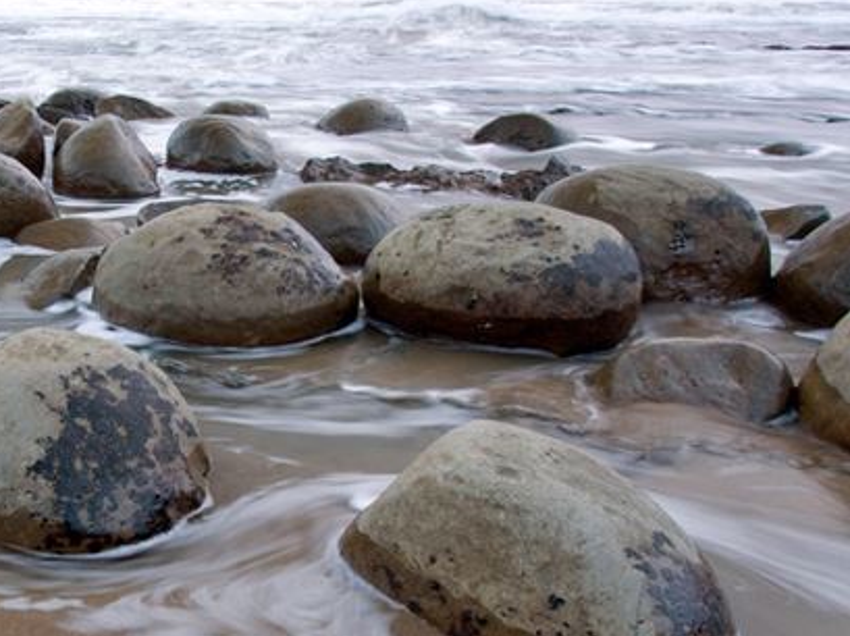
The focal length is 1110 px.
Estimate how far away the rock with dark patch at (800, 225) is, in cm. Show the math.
Edges: (765, 225), (831, 214)
Actual size: about 29.7 cm
Size in the image = sqrt((831 - 765)^2 + (225 - 214)^2) = 67 px
Depth = focal length * actual size / size in the image = 1110 * 29.7 / 67 = 492.0 cm
